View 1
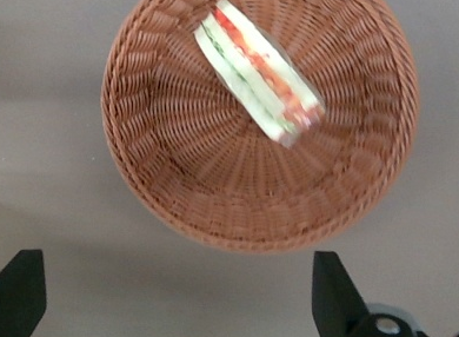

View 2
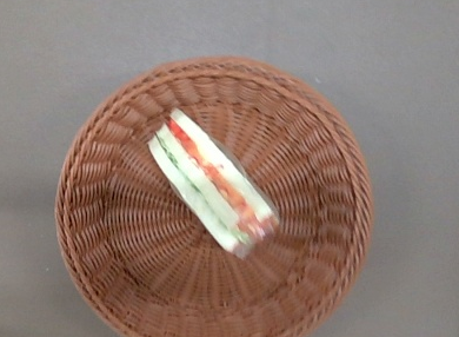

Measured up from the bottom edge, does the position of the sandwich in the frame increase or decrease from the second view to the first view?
Increase
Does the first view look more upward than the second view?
No
